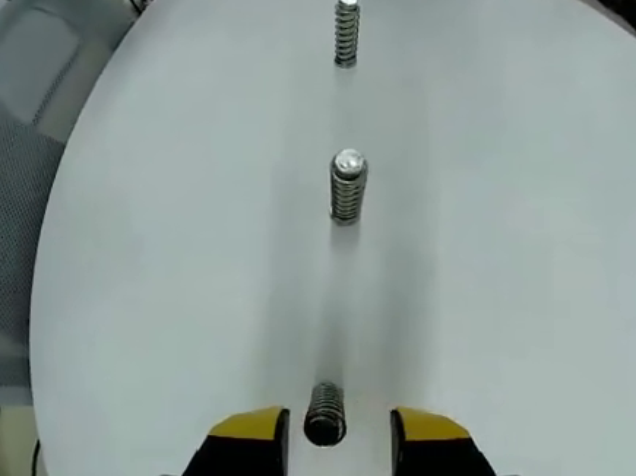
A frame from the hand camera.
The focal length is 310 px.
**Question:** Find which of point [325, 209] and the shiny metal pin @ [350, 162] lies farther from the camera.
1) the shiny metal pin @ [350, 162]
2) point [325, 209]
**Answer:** 2) point [325, 209]

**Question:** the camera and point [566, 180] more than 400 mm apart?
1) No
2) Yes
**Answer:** 1) No

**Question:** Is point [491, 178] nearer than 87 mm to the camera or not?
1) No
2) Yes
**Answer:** 1) No

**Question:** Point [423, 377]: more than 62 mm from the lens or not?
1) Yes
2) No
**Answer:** 1) Yes

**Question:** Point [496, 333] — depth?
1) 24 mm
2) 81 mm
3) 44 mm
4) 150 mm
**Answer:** 4) 150 mm

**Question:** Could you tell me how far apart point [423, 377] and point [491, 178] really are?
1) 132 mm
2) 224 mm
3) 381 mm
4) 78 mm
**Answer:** 1) 132 mm

